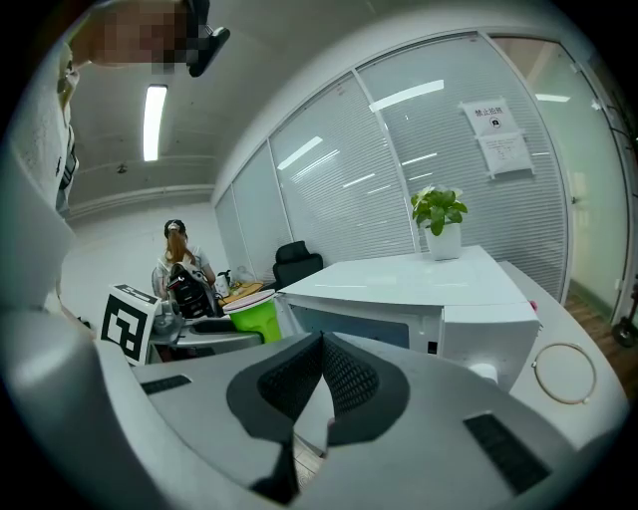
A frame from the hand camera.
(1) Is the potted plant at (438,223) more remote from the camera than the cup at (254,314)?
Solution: yes
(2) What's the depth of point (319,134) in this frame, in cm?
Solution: Roughly 111.6 centimeters from the viewpoint.
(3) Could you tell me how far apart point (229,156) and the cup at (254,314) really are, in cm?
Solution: ~291.8 centimeters
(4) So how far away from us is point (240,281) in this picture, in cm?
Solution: About 286.5 centimeters from the camera.
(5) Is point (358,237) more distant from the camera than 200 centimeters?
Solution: no
